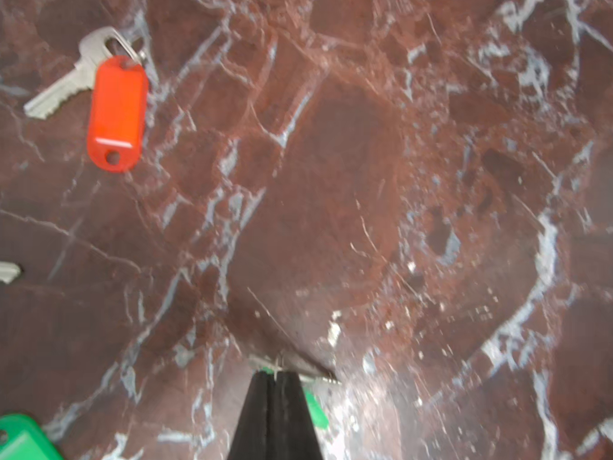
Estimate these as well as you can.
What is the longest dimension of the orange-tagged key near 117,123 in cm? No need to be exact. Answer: 5 cm
